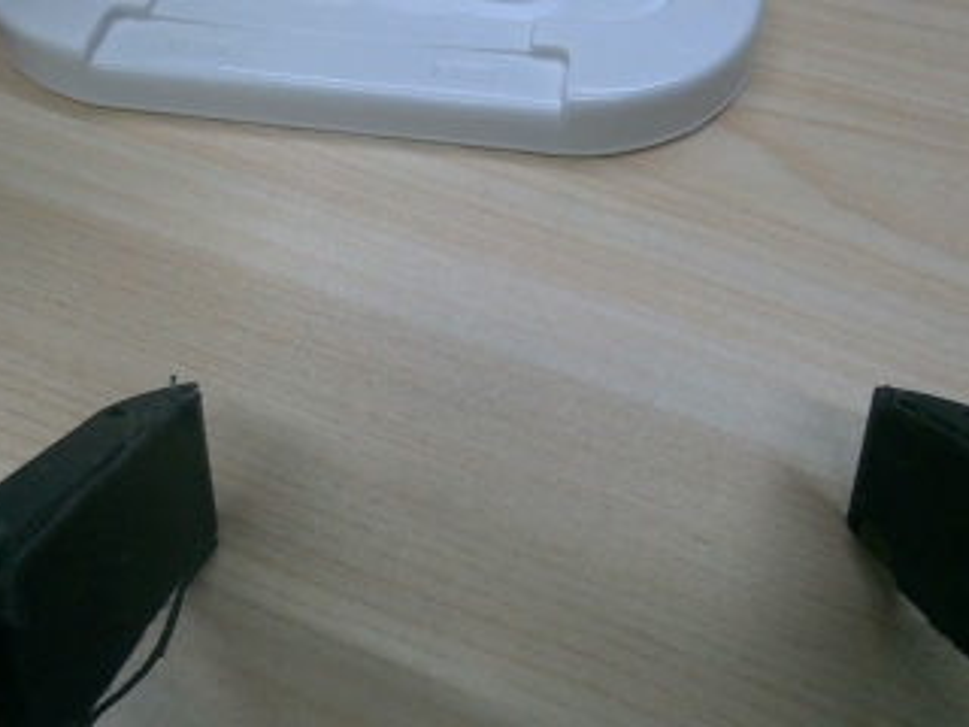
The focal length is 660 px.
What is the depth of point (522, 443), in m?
0.10
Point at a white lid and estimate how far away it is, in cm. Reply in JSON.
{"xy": [555, 77], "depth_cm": 12.5}
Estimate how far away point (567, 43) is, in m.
0.13
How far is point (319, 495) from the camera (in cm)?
10.0
